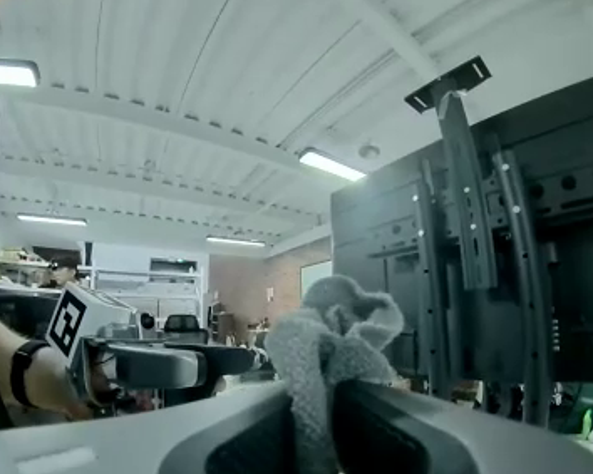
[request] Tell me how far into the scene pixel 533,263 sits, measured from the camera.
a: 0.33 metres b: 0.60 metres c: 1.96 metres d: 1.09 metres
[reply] a
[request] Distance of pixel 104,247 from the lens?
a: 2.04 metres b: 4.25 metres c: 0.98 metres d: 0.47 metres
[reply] b
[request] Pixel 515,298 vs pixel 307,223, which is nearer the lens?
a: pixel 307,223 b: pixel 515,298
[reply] b
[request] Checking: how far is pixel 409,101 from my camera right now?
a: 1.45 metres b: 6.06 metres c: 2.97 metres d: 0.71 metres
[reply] d
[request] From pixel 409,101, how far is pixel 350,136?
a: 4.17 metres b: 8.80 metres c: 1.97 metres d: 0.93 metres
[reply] c
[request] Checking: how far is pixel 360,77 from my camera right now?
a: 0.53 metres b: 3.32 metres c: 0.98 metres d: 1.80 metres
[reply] d
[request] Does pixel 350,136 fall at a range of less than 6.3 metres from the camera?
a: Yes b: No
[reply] a
